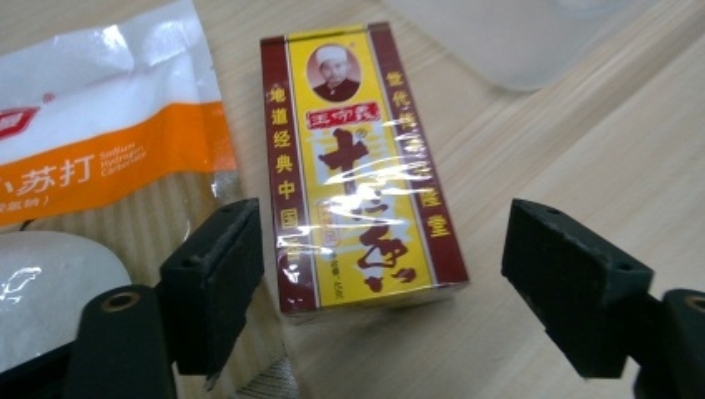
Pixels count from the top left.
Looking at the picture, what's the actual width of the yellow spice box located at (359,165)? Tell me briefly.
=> 5.7 cm, roughly.
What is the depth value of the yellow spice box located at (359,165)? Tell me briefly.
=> About 12.9 cm from the camera.
